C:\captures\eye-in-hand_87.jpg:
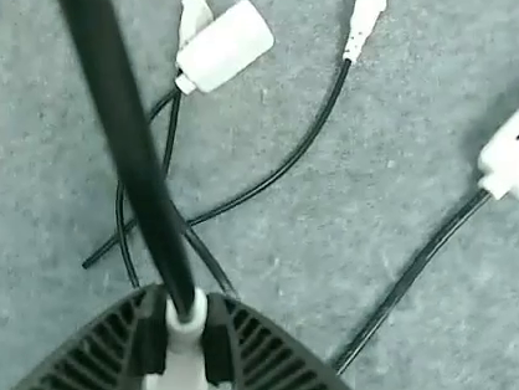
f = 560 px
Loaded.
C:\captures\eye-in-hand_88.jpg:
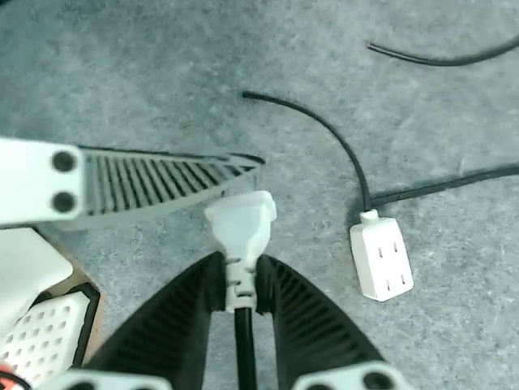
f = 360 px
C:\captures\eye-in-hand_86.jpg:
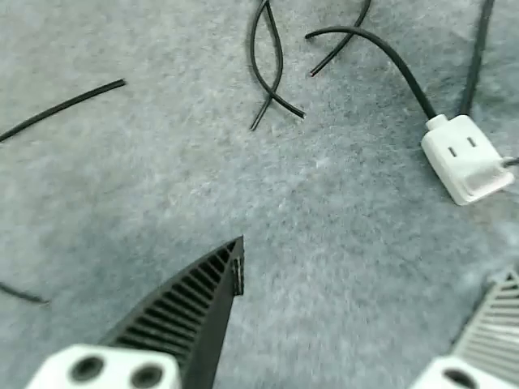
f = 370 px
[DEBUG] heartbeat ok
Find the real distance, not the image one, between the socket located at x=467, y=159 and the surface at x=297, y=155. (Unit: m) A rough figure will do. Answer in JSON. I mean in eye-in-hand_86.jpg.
{"result_m": 0.10}
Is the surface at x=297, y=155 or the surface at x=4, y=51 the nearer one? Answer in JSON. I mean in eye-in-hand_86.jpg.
{"result": "surface at x=297, y=155"}
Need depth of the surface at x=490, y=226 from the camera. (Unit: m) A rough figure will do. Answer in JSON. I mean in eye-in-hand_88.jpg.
{"result_m": 0.25}
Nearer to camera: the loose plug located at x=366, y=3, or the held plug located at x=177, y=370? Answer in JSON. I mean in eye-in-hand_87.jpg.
{"result": "held plug"}
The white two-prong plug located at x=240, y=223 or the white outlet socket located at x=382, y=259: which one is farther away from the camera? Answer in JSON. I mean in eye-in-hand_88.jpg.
{"result": "white outlet socket"}
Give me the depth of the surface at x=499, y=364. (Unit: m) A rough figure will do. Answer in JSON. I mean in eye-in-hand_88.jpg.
{"result_m": 0.25}
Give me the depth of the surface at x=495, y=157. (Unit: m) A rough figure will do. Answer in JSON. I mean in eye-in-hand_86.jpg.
{"result_m": 0.21}
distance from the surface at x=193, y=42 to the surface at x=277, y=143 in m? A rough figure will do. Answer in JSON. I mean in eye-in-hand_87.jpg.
{"result_m": 0.07}
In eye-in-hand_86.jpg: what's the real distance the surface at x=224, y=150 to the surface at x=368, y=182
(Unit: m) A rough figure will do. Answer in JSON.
{"result_m": 0.11}
